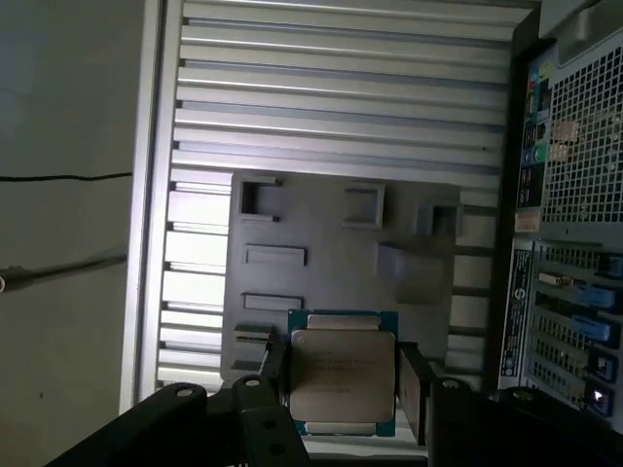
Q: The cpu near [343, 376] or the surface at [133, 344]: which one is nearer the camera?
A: the cpu near [343, 376]
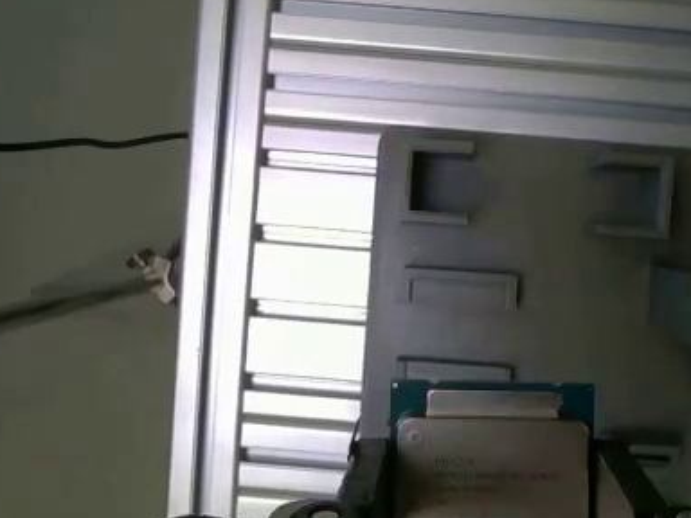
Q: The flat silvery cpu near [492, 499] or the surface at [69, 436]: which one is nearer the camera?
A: the flat silvery cpu near [492, 499]
